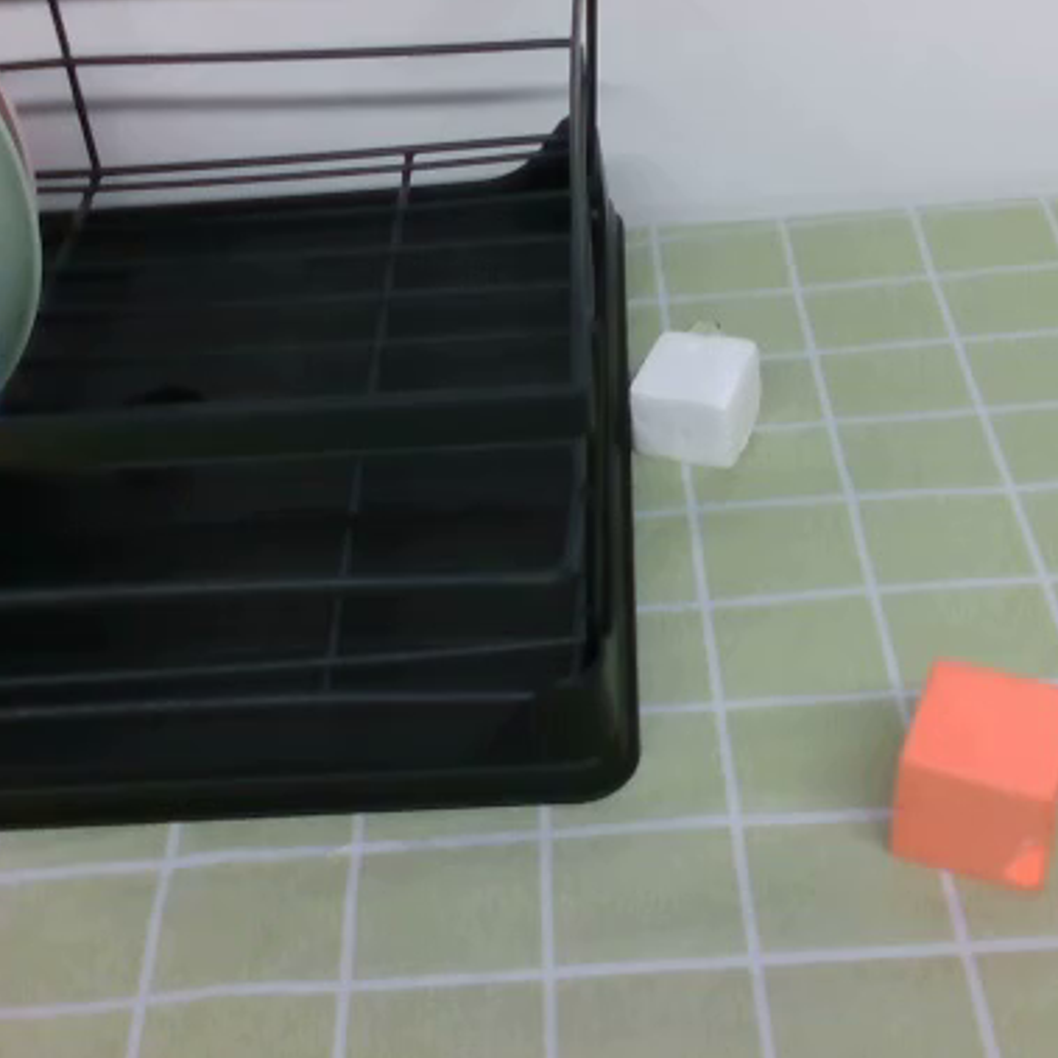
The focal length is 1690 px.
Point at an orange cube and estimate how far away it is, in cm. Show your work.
Location: (989, 774)
Edge pixels: (958, 874), (1008, 674)
Apparent size = sqrt((1008 - 958)**2 + (874 - 674)**2) = 206 px
Physical size ~ 5.3 cm
Distance = focal length * physical size / apparent size = 1690 * 5.3 / 206 = 43.5 cm
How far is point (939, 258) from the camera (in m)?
0.668
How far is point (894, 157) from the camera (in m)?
0.715
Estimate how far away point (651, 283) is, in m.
0.669
